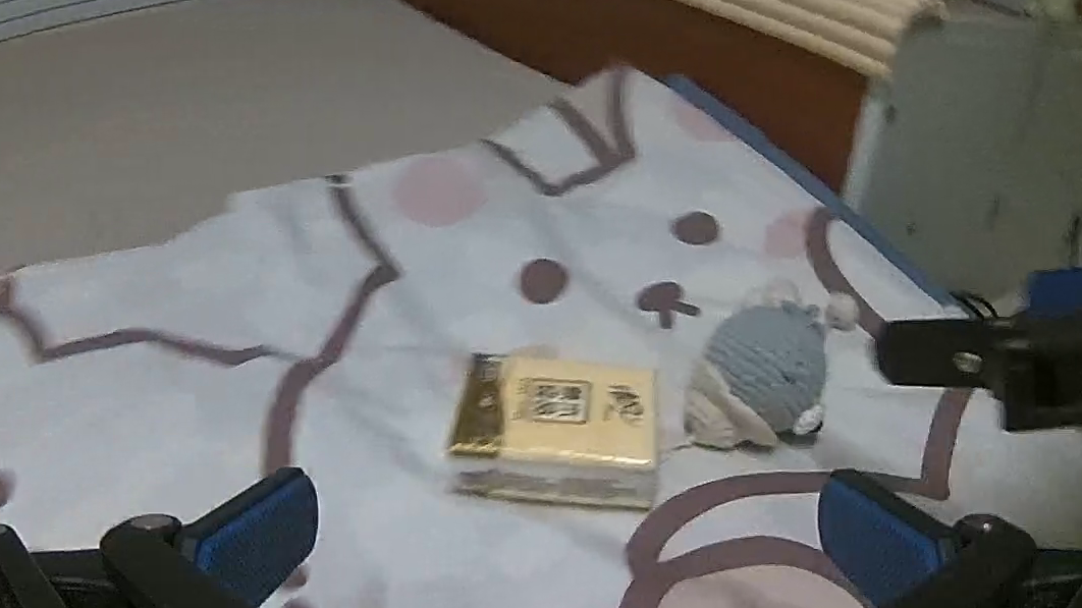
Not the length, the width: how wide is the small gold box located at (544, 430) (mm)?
70

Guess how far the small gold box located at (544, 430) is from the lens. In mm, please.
260

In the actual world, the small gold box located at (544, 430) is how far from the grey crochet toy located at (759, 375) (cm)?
8.1

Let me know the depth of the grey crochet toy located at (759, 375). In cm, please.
27.2

